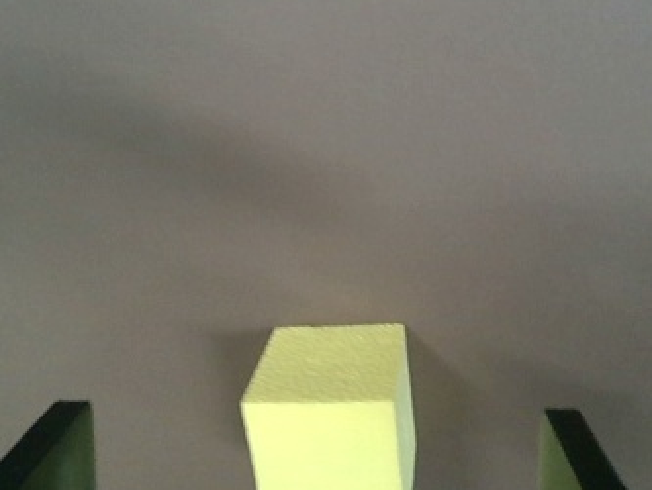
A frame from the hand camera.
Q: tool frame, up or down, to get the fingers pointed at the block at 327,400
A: Down.
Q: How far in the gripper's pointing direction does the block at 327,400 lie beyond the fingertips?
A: 11.8 centimeters.
